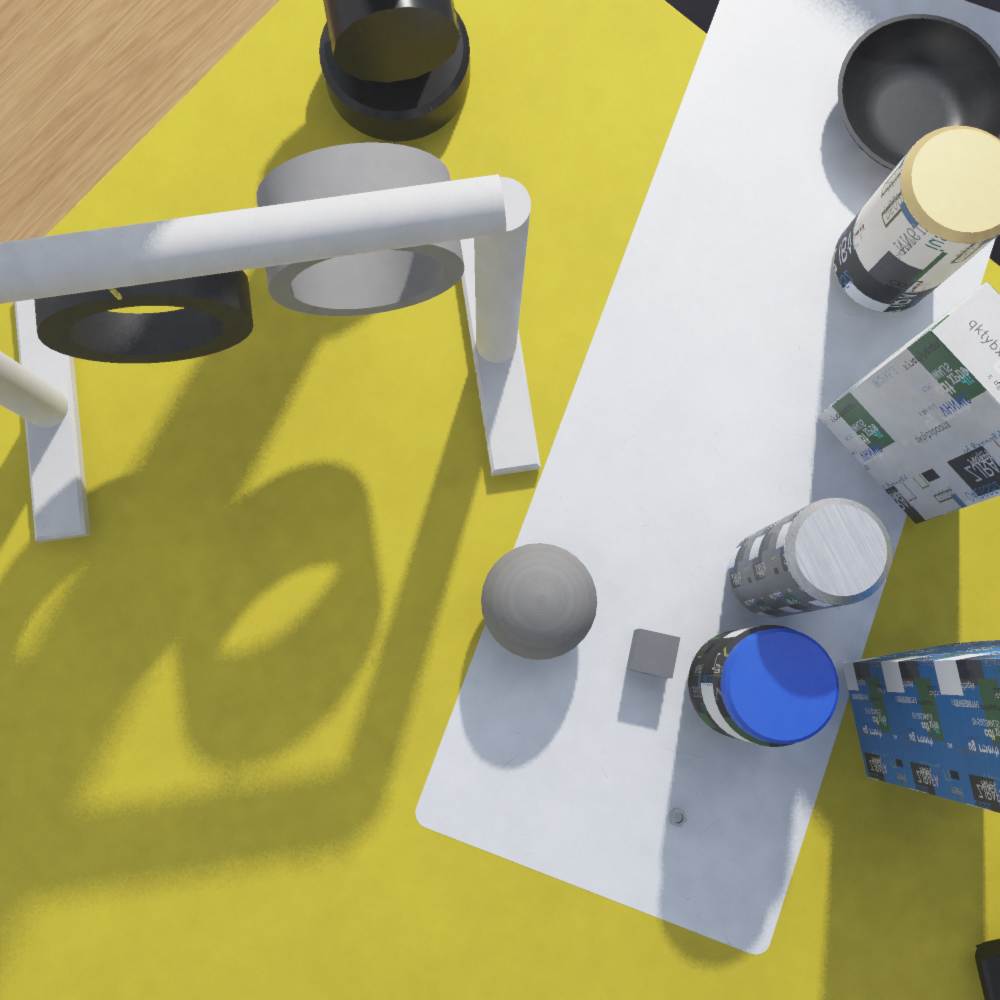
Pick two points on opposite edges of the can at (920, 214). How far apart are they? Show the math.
Real span ≈ 6.3 cm
Edge pixels: (882, 183), (971, 257)
Span in the image = √((971 - 882)² + (257 - 183)²) = 116 px
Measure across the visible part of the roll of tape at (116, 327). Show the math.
Real span ≈ 10.7 cm
Edge pixels: (39, 339), (251, 309)
Span in the image = √((251 - 39)² + (339 - 309)²) = 214 px
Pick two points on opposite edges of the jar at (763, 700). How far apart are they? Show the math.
Real span ≈ 6.1 cm
Edge pixels: (763, 625), (763, 745)
Span in the image = 745 - 625 = 120 px
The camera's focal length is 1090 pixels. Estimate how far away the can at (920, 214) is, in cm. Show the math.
Distance = focal length · real span / span in the image = 1090 · 6.3 / 116 = 59.2 cm
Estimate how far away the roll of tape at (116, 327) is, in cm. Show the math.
Distance = focal length · real span / span in the image = 1090 · 10.7 / 214 = 54.5 cm
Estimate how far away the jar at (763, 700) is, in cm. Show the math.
Distance = focal length · real span / span in the image = 1090 · 6.1 / 120 = 55.4 cm
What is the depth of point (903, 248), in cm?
60.6
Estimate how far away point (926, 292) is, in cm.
65.8
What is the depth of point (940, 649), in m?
0.615
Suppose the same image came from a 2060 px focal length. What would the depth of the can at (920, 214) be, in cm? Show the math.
Distance = focal length · real span / span in the image = 2060 · 6.3 / 116 = 111.9 cm
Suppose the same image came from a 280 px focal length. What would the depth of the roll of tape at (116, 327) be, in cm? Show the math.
Distance = focal length · real span / span in the image = 280 · 10.7 / 214 = 14.0 cm
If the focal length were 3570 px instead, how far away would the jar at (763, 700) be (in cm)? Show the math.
Distance = focal length · real span / span in the image = 3570 · 6.1 / 120 = 181.5 cm
